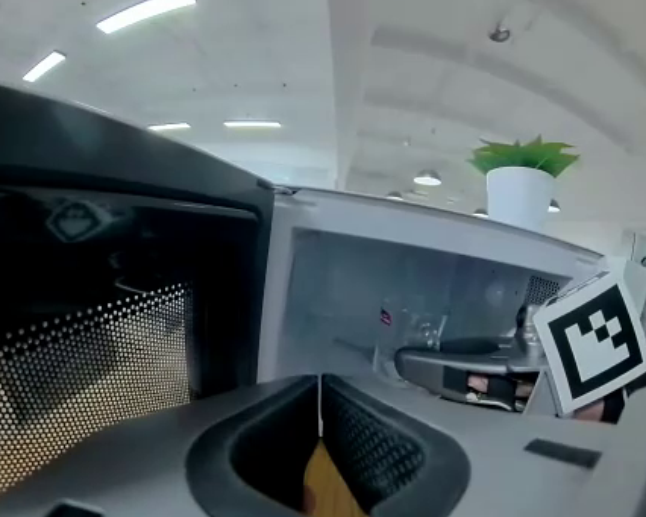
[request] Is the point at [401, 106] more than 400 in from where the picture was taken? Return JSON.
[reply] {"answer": false}
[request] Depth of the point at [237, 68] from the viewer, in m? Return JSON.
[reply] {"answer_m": 3.51}
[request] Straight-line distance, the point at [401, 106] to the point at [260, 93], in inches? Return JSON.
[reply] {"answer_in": 120}
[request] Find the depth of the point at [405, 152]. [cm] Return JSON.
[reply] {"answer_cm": 602}
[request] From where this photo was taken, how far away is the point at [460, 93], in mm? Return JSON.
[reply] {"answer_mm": 3283}
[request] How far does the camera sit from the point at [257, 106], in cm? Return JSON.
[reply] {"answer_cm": 493}
